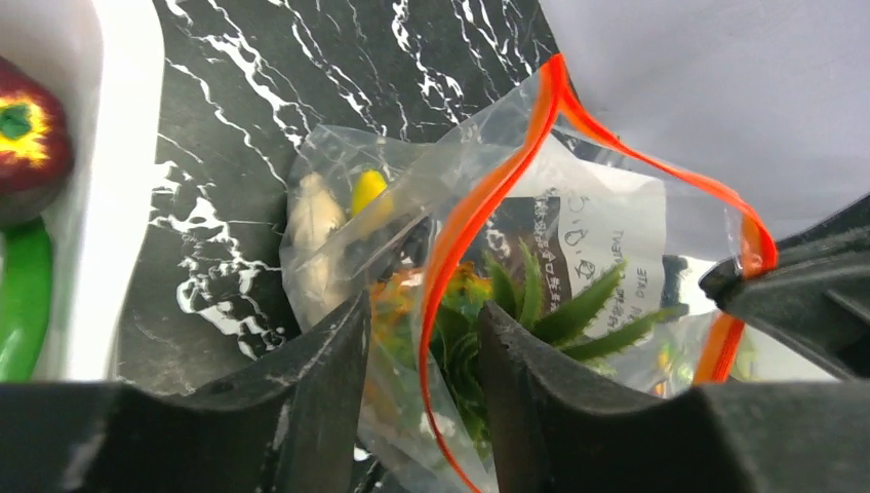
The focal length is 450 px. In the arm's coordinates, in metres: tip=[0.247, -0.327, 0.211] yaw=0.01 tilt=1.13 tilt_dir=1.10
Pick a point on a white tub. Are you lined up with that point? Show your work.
White tub: pixel (85, 43)
Spot straight below the gripper: (216, 290)
Offset right in the image ≈ -0.086 m
Offset up in the image ≈ 0.086 m
Image right, in the arm's axes = (cos(yaw), sin(yaw)) = (cos(0.01), sin(0.01)) = (1.000, 0.010)
Image up, in the arm's axes = (-sin(yaw), cos(yaw)) = (-0.010, 1.000)
Move = offset right · image right + offset up · image up = -0.086 · (1.000, 0.010) + 0.086 · (-0.010, 1.000) = (-0.087, 0.085) m
Target = tip + move = (0.247, -0.327) + (-0.087, 0.085) = (0.160, -0.242) m
Distance to move = √((-0.087)² + 0.085²) = 0.122 m
Lined up (within 0.02 m)? 0.122 ≥ 0.02, so no
